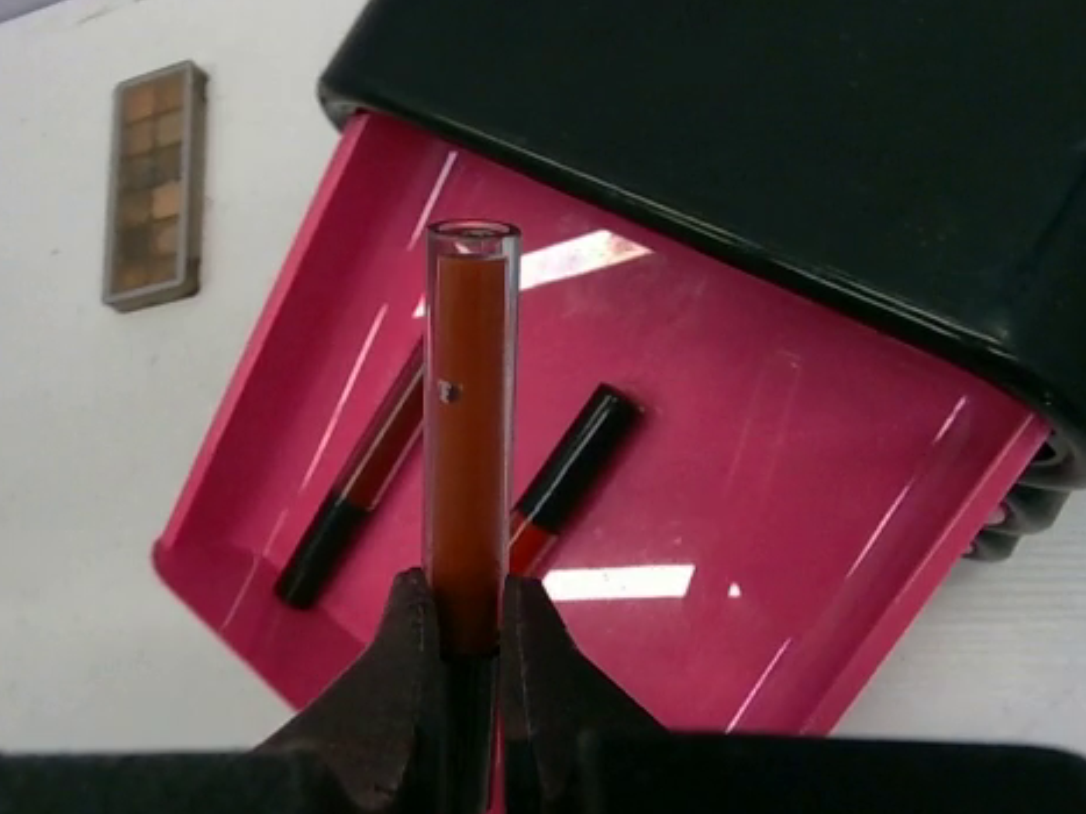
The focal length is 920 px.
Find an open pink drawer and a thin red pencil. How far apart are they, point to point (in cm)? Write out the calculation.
Open pink drawer: at (794, 526), depth ≈ 20.8 cm
Thin red pencil: at (473, 398), depth ≈ 12.5 cm
Offset across the image ≈ 7.6 cm
Depth offset = 20.8 - 12.5 = 8.3 cm
Straight-line distance = sqrt(offset across the image^2 + depth offset^2) = sqrt(7.6^2 + 8.3^2) = 11.3 cm
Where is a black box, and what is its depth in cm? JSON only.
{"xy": [770, 108], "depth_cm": 16.9}
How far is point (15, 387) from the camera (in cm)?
47.6
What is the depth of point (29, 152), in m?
0.512
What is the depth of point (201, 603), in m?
0.248
